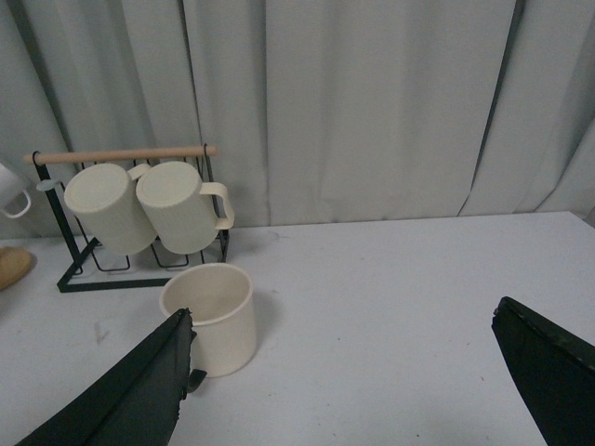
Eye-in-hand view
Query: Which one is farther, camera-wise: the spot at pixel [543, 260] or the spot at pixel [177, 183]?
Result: the spot at pixel [543, 260]
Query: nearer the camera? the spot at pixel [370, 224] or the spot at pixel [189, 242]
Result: the spot at pixel [189, 242]
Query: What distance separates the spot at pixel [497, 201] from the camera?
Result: 64.8 centimetres
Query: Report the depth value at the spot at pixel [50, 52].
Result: 46.7 centimetres
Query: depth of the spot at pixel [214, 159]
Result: 56.2 centimetres
